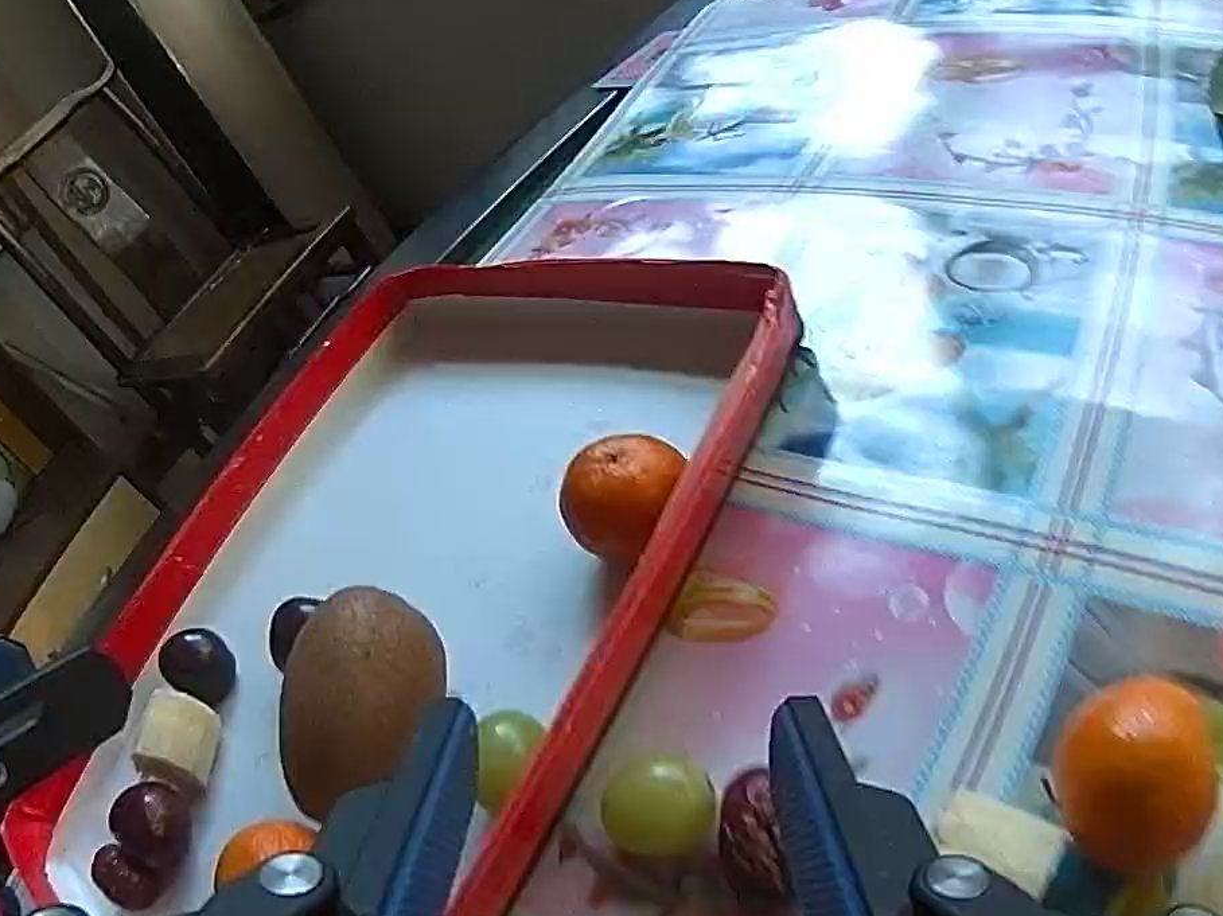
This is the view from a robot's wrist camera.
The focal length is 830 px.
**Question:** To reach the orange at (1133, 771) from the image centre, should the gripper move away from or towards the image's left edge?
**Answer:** Away from.

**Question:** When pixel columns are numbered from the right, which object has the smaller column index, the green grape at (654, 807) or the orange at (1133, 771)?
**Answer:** The orange.

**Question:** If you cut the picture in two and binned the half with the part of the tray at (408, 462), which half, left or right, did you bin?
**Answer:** Left.

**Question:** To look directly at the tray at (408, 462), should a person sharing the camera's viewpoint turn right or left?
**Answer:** Left.

